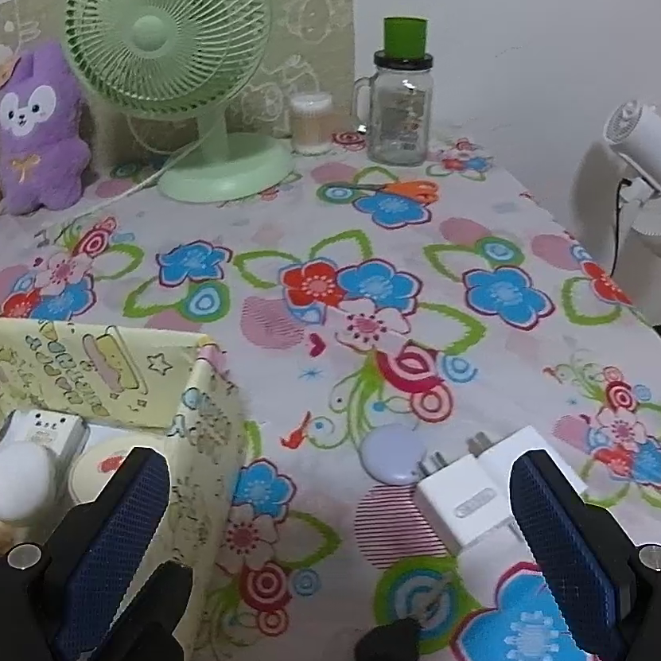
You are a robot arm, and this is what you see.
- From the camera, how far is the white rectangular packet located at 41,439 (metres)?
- 0.27m
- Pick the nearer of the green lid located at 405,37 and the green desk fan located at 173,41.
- the green desk fan
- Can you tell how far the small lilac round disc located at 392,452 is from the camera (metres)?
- 0.29m
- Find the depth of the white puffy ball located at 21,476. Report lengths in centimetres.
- 23cm
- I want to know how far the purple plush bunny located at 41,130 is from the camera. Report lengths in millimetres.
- 491mm
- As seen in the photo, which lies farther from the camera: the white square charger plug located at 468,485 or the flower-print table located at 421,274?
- the flower-print table
